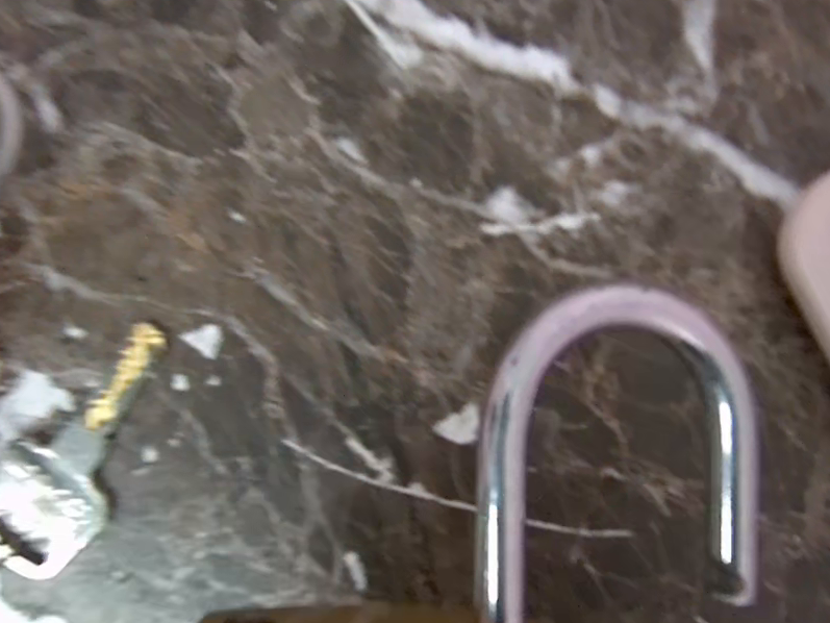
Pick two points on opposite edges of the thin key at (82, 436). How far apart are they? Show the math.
True size ~ 5.4 cm
Opposite edges: (13, 571), (141, 324)
Apparent size = sqrt((141 - 13)**2 + (571 - 324)**2) = 278 px
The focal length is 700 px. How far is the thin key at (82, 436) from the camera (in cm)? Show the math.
Depth = focal length * true size / apparent size = 700 * 5.4 / 278 = 13.6 cm
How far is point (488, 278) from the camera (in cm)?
13.2
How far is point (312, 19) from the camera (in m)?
0.136
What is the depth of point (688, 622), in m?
0.127
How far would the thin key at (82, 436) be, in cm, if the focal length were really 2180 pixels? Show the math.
Depth = focal length * true size / apparent size = 2180 * 5.4 / 278 = 42.3 cm
